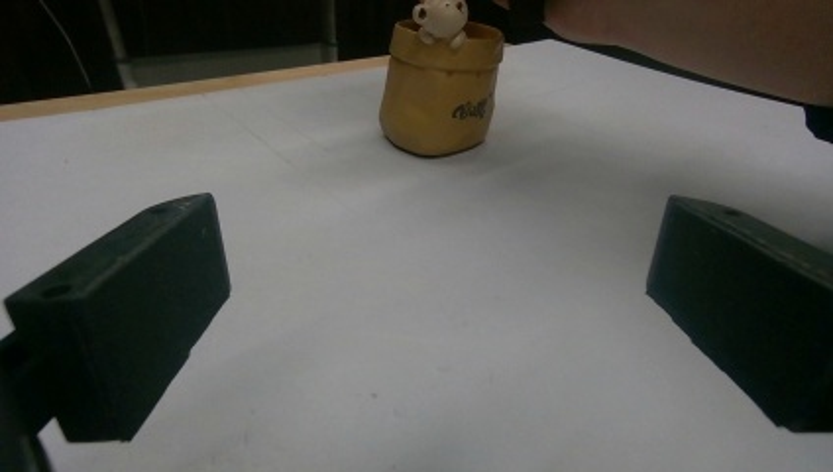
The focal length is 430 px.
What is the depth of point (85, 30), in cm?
126.4
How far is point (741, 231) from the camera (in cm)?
7.5
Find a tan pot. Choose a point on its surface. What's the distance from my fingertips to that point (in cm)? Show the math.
Where the fingertips would meet: pixel (435, 217), depth ≈ 10.8 cm
Tan pot: pixel (443, 89), depth ≈ 27.7 cm
Ahead = object depth − fingertip depth = 27.7 − 10.8 = 16.9 cm
Right of the fingertips ≈ 1.2 cm
Down from the fingertips ≈ -9.1 cm
Total distance = √(ahead² + right² + down²) = √(16.9² + 1.2² + (-9.1)²) = 19.2 cm
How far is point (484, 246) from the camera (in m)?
0.226
